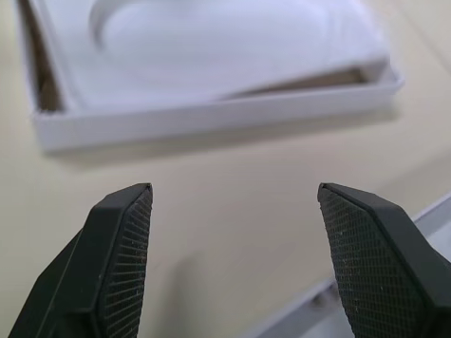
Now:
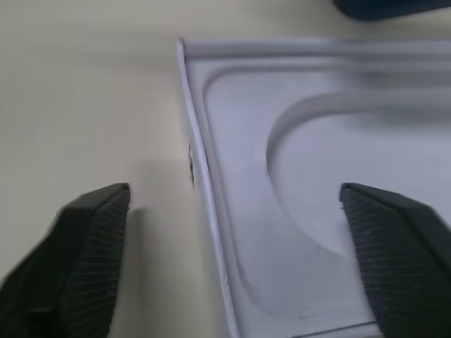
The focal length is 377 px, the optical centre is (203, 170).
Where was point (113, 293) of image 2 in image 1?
on the gripper
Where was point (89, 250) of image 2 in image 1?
on the gripper
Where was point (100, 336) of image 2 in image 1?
on the gripper
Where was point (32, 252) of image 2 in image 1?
on the gripper
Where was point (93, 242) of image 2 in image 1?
on the gripper
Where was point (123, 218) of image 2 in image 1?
on the gripper
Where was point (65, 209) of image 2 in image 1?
on the gripper
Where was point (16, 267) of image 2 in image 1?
on the gripper
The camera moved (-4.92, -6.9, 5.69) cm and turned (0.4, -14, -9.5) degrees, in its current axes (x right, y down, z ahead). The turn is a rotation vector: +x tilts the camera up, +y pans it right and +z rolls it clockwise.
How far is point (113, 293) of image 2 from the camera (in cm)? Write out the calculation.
In image 1: it moves with the camera, so can't triangulate
Depth by eye ≈ 8.0 cm
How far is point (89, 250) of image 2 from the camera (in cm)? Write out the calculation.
In image 1: it moves with the camera, so can't triangulate
Depth by eye ≈ 6.9 cm
